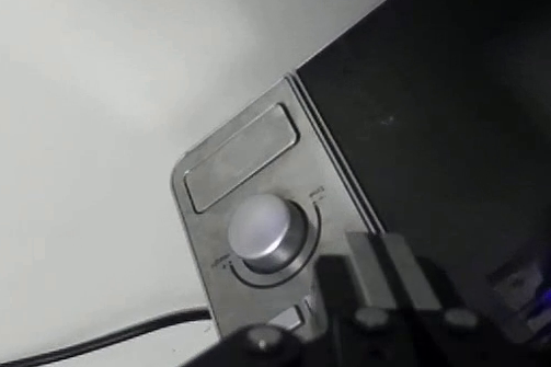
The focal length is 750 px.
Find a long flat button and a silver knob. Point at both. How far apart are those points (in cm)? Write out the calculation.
Long flat button: pixel (241, 158), depth ≈ 34.0 cm
Silver knob: pixel (266, 231), depth ≈ 29.9 cm
Offset across the image ≈ 3.3 cm
Depth offset = 34.0 − 29.9 = 4.1 cm
Straight-line distance = √(offset across the image² + depth offset²) = √(3.3² + 4.1²) = 5.3 cm
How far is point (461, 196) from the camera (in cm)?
26.9
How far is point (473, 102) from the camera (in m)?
0.282
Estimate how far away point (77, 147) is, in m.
0.363
